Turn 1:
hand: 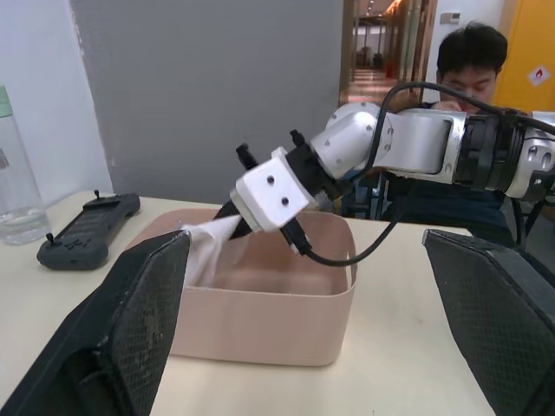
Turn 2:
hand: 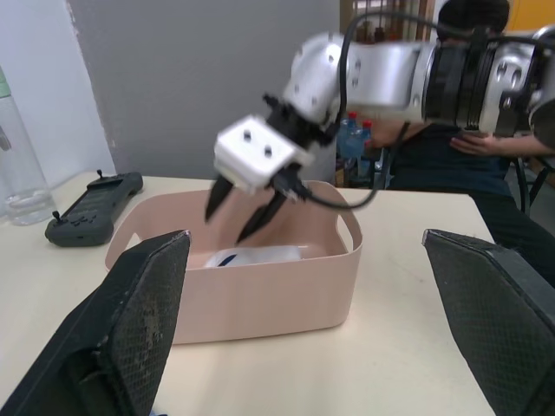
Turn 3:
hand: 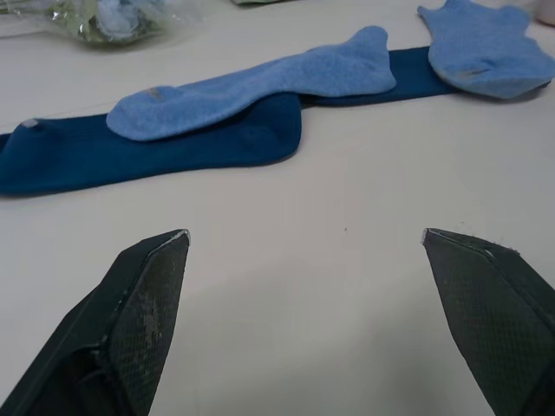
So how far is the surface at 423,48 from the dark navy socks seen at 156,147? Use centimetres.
24 cm
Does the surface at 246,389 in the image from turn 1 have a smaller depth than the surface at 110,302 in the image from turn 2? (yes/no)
No
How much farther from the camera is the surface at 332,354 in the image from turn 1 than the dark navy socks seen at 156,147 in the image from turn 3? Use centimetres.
10 cm
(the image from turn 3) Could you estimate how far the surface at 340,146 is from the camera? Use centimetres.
21 cm
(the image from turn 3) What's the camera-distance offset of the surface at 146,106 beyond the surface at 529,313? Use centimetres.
17 cm
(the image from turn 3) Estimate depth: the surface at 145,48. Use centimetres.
34 cm
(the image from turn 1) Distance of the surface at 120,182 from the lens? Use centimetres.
85 cm
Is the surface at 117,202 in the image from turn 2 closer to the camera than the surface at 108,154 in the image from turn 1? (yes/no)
Yes
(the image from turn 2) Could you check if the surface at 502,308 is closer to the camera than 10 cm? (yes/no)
Yes
